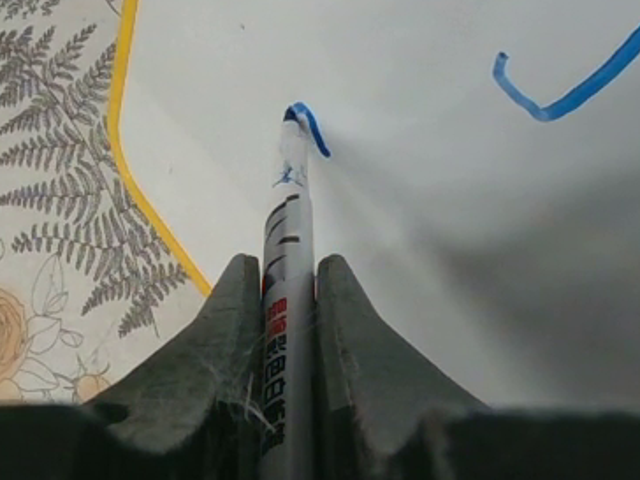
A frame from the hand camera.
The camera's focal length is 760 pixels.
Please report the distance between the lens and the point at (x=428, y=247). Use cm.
16.9

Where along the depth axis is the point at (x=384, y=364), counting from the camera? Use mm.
91

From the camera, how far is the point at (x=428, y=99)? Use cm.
15.1

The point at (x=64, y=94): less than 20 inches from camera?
yep

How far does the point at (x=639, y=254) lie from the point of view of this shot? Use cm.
13.3

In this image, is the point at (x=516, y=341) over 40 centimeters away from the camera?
nope

